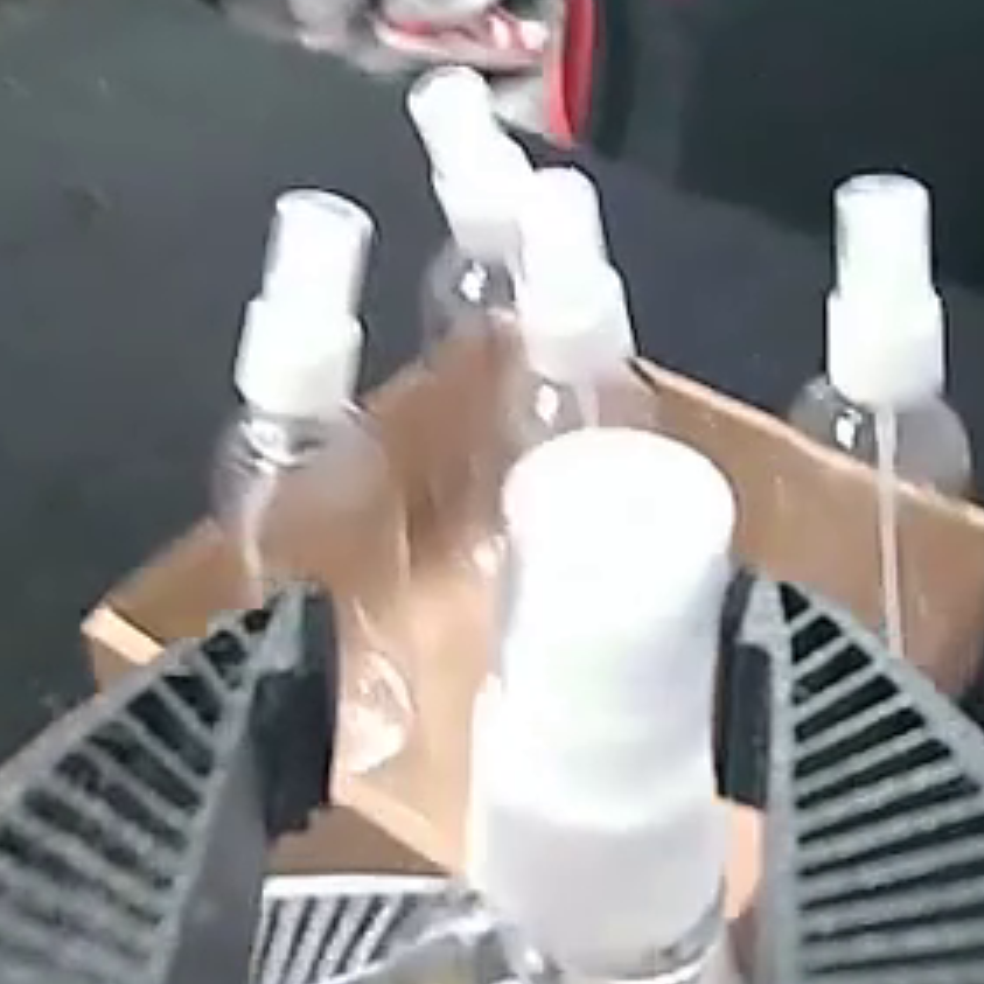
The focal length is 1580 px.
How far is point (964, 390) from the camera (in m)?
0.45
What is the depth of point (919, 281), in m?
0.31
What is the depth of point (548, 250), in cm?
32.2
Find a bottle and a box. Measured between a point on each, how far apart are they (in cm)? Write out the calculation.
Bottle: pixel (302, 477), depth ≈ 30.7 cm
Box: pixel (803, 495), depth ≈ 36.1 cm
Difference across the image ≈ 10.9 cm
Depth difference = 36.1 − 30.7 = 5.4 cm
Total distance = √(difference across the image² + depth difference²) = √(10.9² + 5.4²) = 12.2 cm
